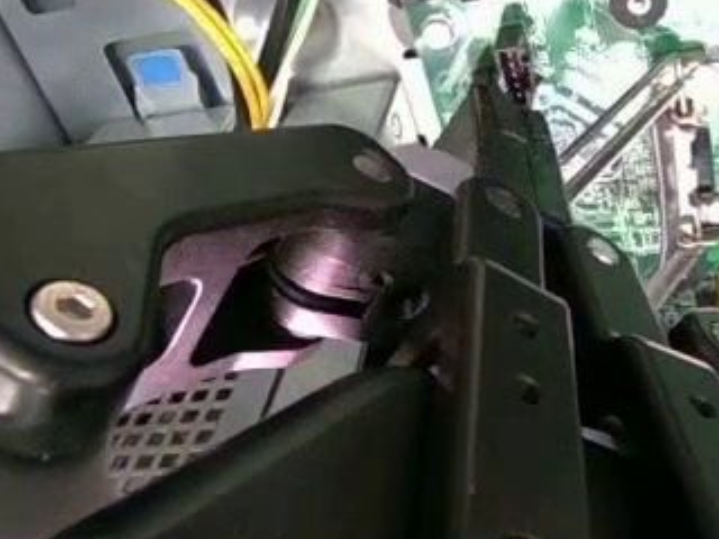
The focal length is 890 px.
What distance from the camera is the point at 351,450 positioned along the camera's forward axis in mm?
78

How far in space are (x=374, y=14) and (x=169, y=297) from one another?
0.412 ft

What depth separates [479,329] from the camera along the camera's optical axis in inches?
3.49

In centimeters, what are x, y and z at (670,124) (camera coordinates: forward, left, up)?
(19.5, -7.1, 3.3)

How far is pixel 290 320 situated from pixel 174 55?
13.4 centimetres

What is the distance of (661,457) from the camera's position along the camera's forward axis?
8.7 cm

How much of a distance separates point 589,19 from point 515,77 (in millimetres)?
20

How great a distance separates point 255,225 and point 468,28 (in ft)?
0.369

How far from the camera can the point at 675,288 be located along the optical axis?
8.89 inches

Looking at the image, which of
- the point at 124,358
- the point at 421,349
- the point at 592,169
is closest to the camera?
the point at 124,358

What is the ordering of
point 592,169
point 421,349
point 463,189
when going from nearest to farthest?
point 421,349, point 463,189, point 592,169

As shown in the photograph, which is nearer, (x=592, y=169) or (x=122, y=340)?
(x=122, y=340)

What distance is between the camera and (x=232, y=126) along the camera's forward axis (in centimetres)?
22.1

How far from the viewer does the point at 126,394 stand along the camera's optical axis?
0.250 feet

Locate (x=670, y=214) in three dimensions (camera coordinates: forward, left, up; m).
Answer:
(0.211, -0.076, 0.013)

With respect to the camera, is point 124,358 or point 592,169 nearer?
point 124,358

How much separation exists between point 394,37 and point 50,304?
0.151 meters

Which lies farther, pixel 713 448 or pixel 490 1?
pixel 490 1

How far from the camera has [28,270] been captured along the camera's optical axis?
7.6 cm

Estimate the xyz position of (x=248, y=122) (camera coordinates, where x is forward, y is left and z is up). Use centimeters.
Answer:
(20.3, 2.5, 3.4)

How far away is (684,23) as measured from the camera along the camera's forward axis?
7.10 inches

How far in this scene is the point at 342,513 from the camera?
7.1 centimetres

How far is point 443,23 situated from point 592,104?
0.039m
